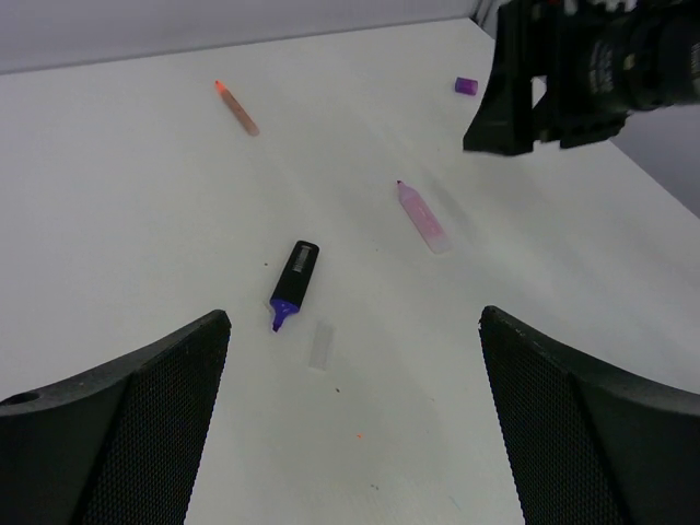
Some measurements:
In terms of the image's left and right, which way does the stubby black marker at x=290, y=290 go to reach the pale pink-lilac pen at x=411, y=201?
right

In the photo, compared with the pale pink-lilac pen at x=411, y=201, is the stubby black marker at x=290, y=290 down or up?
down

